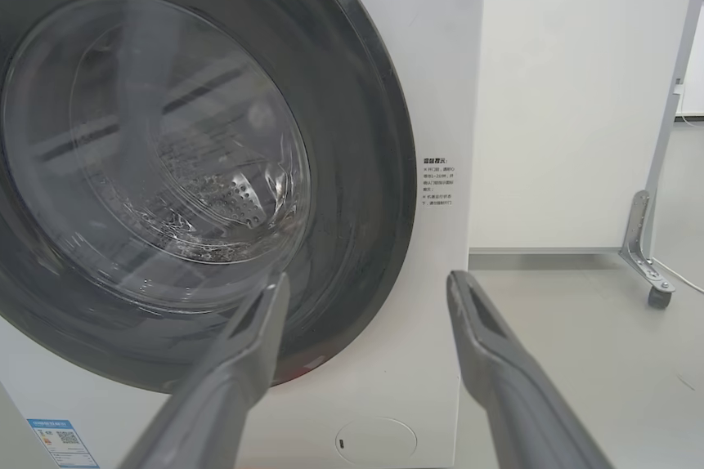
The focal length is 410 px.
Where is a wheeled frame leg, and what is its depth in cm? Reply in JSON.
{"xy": [630, 253], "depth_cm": 111.2}
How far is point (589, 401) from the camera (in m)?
0.738
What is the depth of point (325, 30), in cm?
31.5
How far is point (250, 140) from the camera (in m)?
0.398
